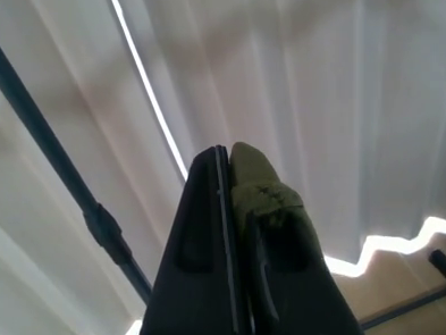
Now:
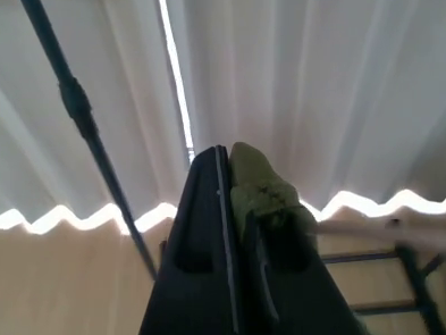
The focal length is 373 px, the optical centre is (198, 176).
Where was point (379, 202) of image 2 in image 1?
[410, 237]
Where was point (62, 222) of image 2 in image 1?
out of view
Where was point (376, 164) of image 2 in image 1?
[396, 200]
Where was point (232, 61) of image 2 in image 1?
[233, 143]
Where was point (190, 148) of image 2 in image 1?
hidden
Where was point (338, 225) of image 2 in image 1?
[379, 272]
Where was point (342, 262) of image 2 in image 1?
[400, 315]
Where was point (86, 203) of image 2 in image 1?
[112, 328]
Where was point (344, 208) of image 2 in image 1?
[378, 252]
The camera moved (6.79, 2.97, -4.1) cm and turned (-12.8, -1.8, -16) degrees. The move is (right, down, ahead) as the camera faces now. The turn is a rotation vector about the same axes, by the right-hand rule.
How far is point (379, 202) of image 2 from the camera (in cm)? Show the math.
Match in image 1: (410, 237)
Lens distortion: small
With the camera's turn undone = (410, 237) rotated by (12.8, 1.8, 16) degrees = (406, 211)
Disparity in x = 406 - 379 = 27 px
Pixels from centre = 406 - 198 = 208 px
Depth = (focal length * move right - pixels from centre * move ahead) / disparity = (373 * 6.79 - 208 * (-4.1)) / 27 = (2532.67 - (-852.8)) / 27 = 3385.47 / 27 = 125.4 cm
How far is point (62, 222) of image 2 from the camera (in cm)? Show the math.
Match in image 1: out of view, so can't triangulate
Depth by eye ≈ 133.6 cm
